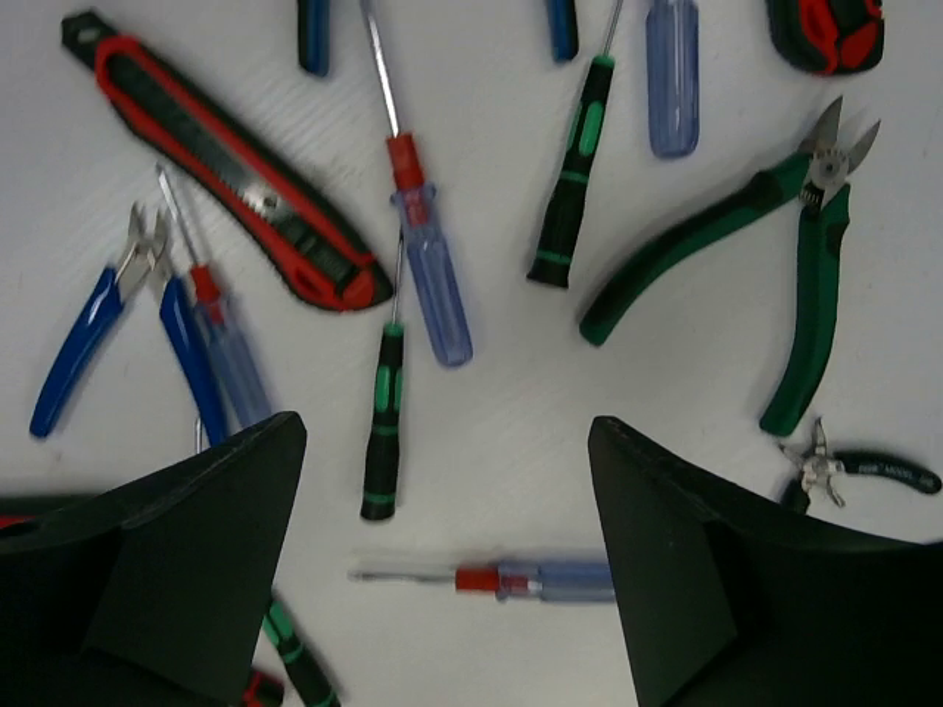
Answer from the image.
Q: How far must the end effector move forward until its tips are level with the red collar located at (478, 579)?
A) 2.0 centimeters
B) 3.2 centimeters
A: A
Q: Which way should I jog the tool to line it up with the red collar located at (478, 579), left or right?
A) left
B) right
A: B
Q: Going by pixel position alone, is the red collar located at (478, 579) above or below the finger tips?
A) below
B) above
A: A
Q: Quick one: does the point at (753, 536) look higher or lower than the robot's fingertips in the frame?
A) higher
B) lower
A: B
